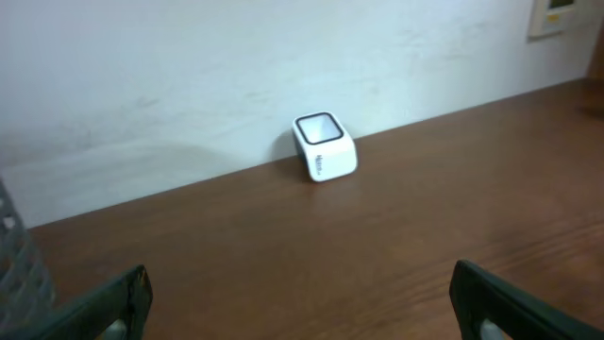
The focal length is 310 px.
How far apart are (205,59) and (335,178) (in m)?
0.311

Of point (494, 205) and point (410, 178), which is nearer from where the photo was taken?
point (494, 205)

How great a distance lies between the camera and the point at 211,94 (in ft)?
1.847

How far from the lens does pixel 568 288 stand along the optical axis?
0.301 m

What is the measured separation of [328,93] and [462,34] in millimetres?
342

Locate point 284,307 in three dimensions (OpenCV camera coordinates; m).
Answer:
(-0.020, 0.146, 0.326)

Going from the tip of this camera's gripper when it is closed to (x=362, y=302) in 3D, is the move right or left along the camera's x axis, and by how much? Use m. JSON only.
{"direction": "right", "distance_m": 0.063}

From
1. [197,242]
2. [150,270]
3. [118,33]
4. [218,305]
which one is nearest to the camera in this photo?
[218,305]

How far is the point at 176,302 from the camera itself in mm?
351

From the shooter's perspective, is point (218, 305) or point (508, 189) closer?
point (218, 305)

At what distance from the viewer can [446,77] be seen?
0.714m

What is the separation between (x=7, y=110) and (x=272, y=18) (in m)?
0.450

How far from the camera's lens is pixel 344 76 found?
633mm

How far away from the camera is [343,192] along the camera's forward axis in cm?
51.0

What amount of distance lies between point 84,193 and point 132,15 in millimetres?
326

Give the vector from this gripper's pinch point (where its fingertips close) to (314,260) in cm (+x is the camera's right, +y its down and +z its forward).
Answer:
(1.5, 7.8, 28.7)

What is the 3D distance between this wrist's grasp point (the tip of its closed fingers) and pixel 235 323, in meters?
0.264

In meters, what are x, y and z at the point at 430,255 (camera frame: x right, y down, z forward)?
(0.152, 0.101, 0.363)

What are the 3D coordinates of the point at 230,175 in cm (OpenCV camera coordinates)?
(-14.8, 0.9, 62.4)

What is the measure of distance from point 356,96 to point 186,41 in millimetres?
349

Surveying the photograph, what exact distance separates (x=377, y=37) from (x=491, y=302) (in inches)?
24.90

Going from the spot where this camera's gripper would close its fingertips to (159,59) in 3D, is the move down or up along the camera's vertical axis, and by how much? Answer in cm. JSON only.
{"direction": "up", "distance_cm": 22.2}

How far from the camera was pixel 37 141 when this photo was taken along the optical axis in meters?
0.503

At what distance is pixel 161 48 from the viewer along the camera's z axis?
507mm

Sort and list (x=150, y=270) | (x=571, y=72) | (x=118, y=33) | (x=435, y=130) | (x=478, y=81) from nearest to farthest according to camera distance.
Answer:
(x=150, y=270), (x=118, y=33), (x=435, y=130), (x=478, y=81), (x=571, y=72)

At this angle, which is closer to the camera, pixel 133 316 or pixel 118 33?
pixel 133 316

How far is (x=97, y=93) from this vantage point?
50.3 cm
